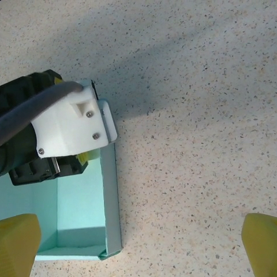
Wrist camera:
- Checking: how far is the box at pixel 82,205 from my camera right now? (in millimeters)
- 299 mm
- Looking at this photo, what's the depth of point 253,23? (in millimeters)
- 254 mm
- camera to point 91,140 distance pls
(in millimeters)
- 198 mm
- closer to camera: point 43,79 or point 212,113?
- Point 43,79
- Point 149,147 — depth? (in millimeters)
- 276 mm
